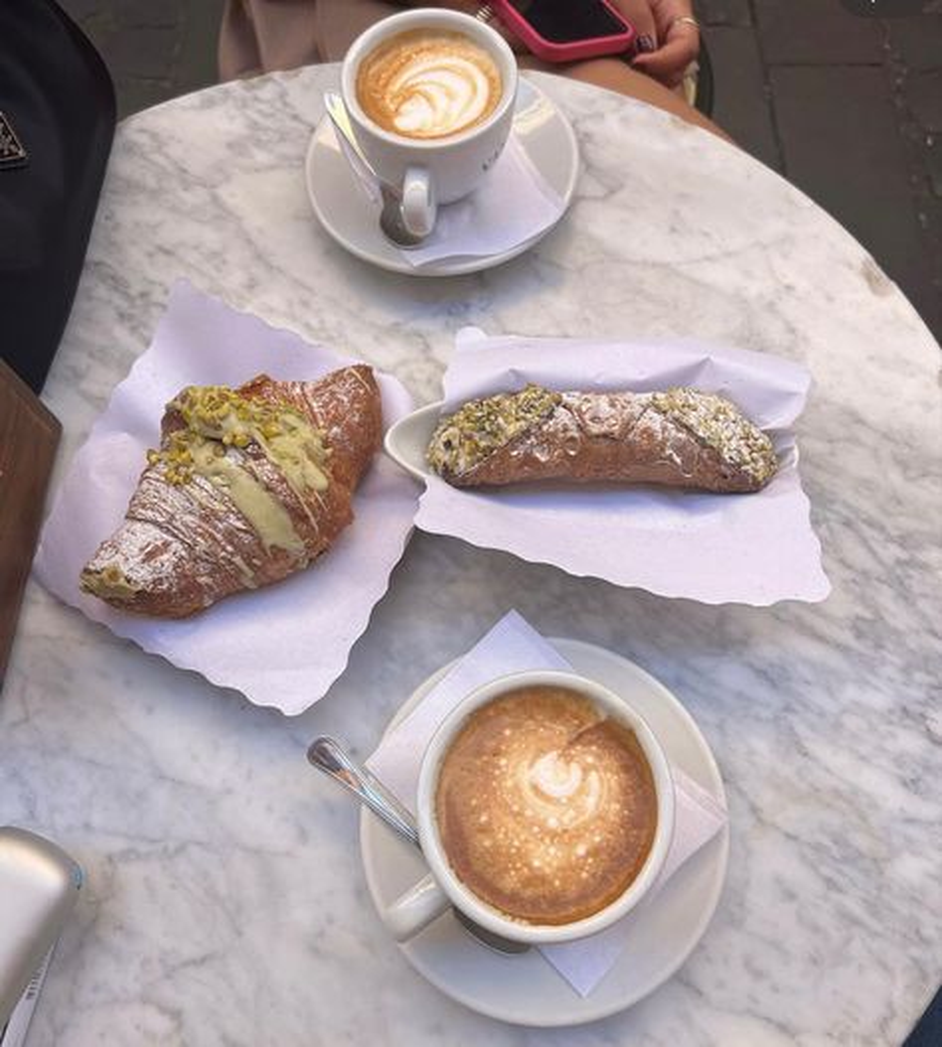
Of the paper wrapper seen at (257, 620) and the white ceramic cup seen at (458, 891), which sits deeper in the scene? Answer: the paper wrapper
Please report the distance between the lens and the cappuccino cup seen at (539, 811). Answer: around 633 millimeters
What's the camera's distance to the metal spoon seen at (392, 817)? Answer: around 642 millimeters
